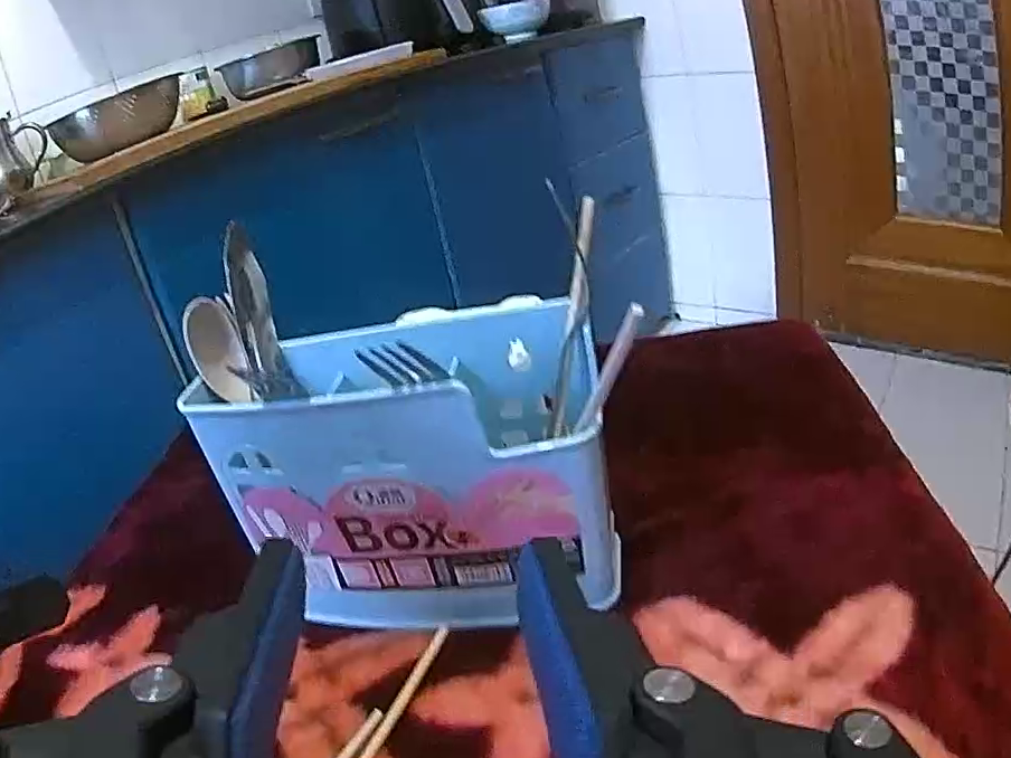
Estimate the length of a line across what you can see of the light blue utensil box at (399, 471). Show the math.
Real size ≈ 15.5 cm
Edges: (373, 328), (428, 627)
Apparent size = sqrt((428 - 373)^2 + (627 - 328)^2) = 304 px
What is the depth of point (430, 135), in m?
1.021
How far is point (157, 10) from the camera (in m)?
1.147
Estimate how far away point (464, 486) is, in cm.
29.1
